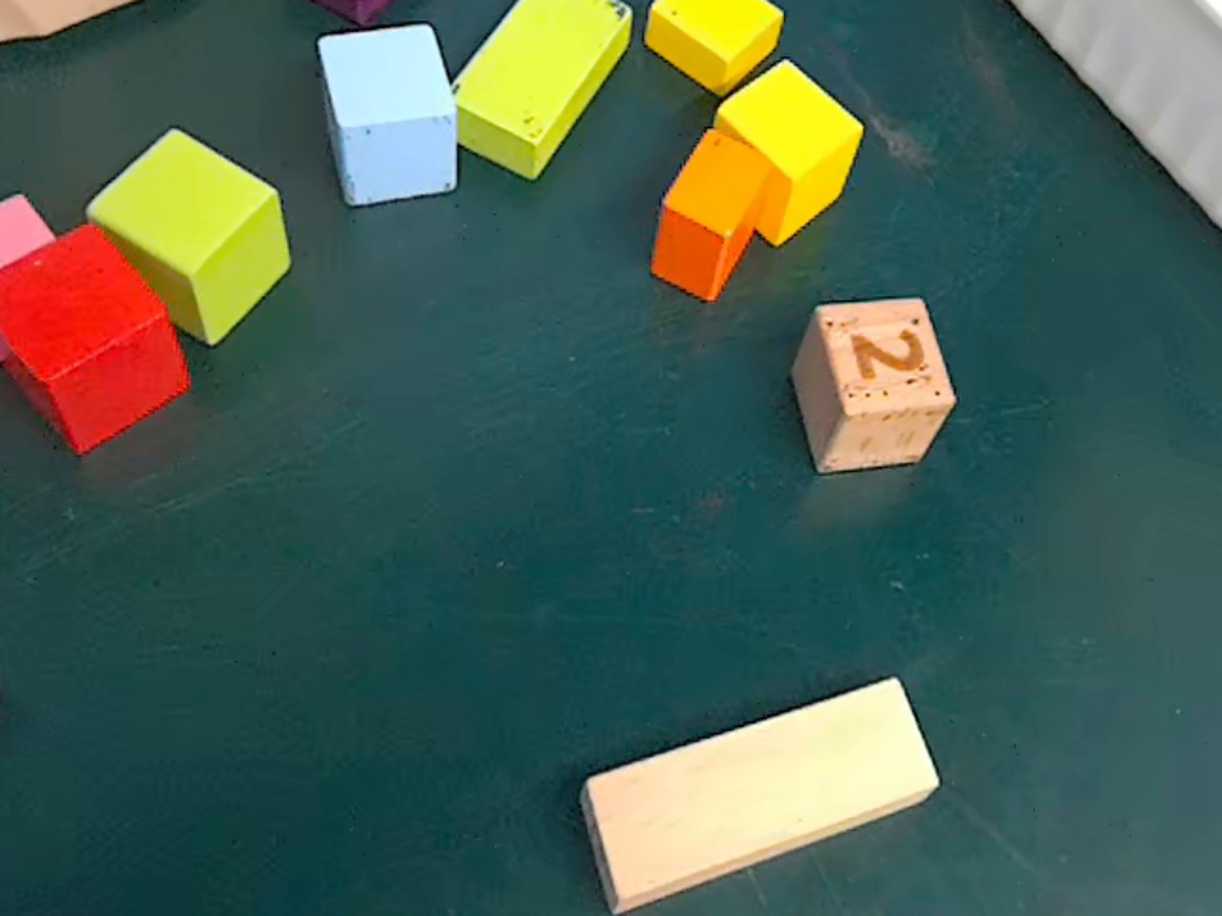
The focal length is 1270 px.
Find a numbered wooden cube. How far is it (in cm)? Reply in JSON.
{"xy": [867, 348], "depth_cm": 31.1}
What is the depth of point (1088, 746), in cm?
30.4
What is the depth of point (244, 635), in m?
0.274
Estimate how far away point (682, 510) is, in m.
0.311
